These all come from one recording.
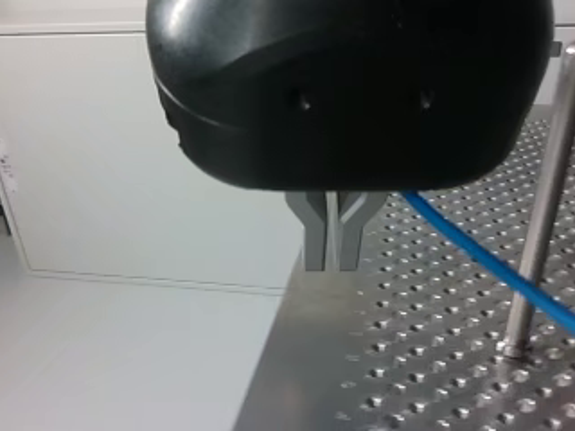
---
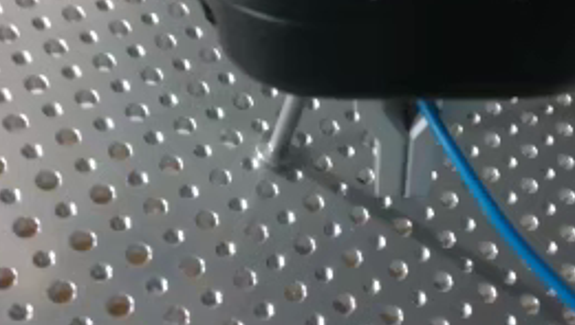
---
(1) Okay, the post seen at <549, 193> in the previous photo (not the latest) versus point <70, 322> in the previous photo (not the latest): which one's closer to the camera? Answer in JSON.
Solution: {"value": "post seen at <549, 193> in the previous photo (not the latest)"}
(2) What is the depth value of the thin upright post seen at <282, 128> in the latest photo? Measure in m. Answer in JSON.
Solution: {"value_m": 0.27}
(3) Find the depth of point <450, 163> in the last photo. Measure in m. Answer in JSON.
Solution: {"value_m": 0.30}
